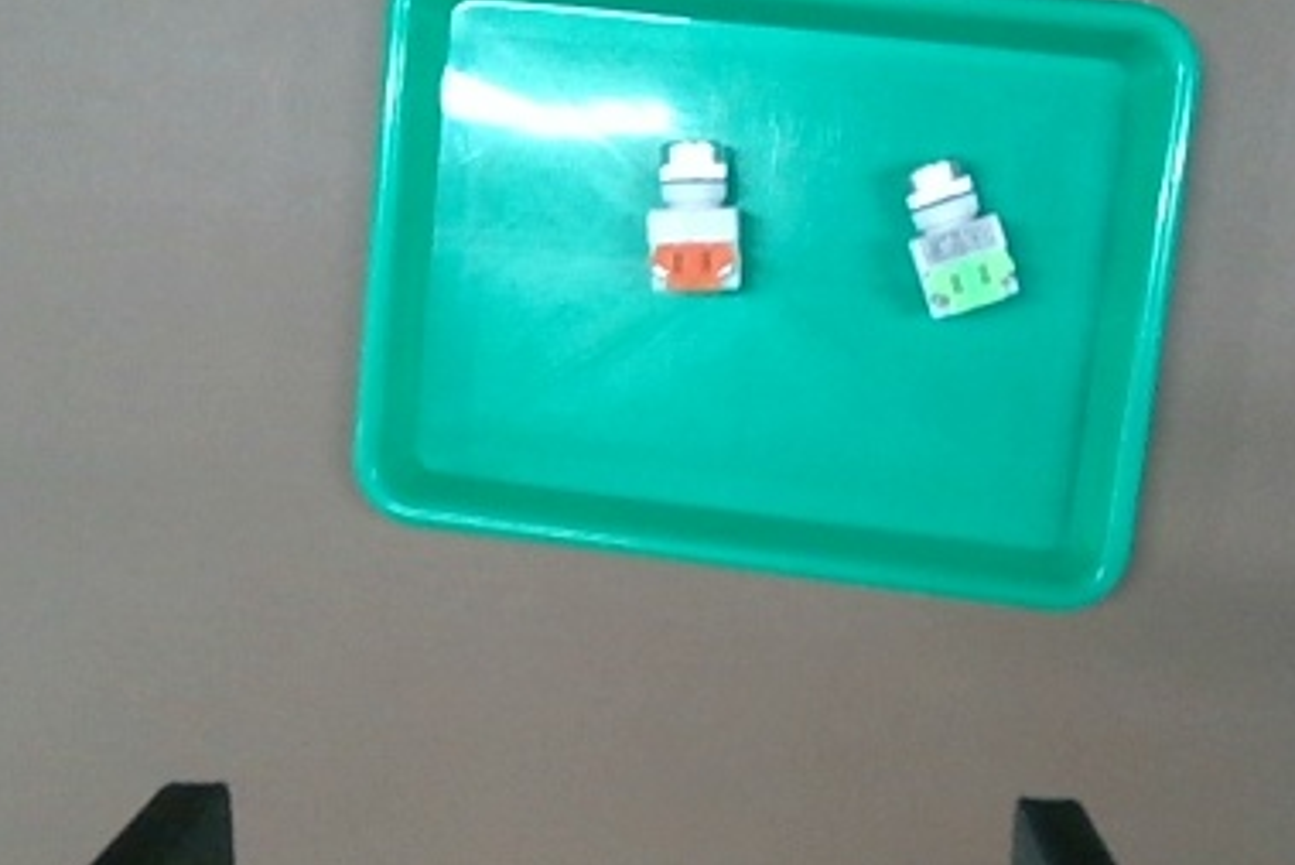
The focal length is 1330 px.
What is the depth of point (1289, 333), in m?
0.56
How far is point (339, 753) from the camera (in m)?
0.63
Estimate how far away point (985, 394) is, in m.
0.58
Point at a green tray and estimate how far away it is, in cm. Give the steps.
Location: (801, 425)
Edge pixels: (378, 216), (1164, 314)
Size in the image = sqrt((1164 - 378)^2 + (314 - 216)^2) = 792 px
Physical size: about 33.5 cm
Depth = focal length * physical size / size in the image = 1330 * 33.5 / 792 = 56.3 cm
